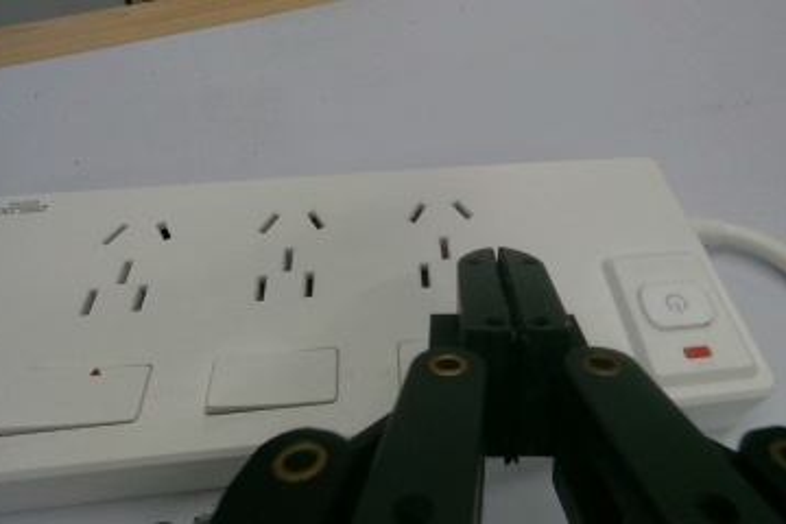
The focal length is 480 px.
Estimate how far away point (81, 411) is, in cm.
10.5
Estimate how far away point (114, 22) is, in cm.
29.2
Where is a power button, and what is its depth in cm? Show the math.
Pixel: (677, 304)
Opposite edges: (645, 308), (708, 303)
Apparent size = √((708 - 645)² + (308 - 303)²) = 63 px
Actual size ≈ 1.7 cm
Depth = focal length × actual size / apparent size = 480 × 1.7 / 63 = 13.0 cm
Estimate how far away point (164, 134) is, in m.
0.203
